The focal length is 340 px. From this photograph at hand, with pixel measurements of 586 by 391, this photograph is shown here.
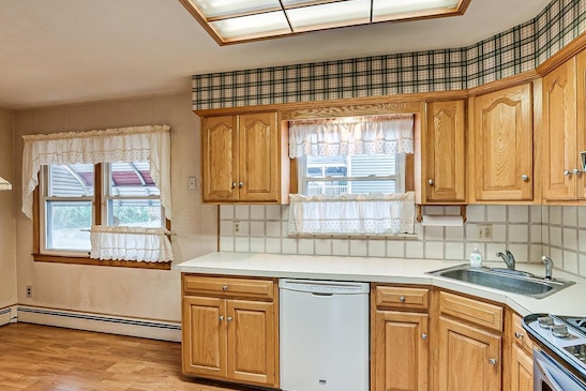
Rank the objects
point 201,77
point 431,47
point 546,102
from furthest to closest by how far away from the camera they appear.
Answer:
point 201,77
point 431,47
point 546,102

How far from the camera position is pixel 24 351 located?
3097 millimetres

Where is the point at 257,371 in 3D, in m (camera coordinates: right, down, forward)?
(-0.24, 1.22, 2.35)

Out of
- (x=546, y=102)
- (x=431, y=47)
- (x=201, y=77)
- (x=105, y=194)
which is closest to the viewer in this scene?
(x=546, y=102)

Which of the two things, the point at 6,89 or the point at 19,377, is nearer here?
the point at 19,377

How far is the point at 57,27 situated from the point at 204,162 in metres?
1.23

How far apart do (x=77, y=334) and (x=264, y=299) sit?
2426mm

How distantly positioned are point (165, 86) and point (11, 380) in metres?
2.64

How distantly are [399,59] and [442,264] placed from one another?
1.49 metres

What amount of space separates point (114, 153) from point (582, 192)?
11.9 feet

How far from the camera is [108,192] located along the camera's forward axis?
140 inches

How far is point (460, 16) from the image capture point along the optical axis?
73.4 inches

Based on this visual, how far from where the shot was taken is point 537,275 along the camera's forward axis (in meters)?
2.08

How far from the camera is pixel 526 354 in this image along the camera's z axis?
1.51 m

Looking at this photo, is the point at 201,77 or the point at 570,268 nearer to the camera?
the point at 570,268

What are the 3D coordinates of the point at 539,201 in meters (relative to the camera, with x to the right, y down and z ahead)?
(1.40, 0.04, 1.93)

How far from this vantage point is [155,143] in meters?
3.25

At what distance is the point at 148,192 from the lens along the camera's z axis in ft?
11.3

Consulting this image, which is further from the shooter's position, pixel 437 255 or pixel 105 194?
pixel 105 194

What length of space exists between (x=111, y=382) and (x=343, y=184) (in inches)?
92.0

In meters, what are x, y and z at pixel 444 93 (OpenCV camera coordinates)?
(1.01, -0.68, 2.28)

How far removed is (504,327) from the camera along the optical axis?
1707 mm

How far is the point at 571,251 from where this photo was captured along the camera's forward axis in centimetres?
209
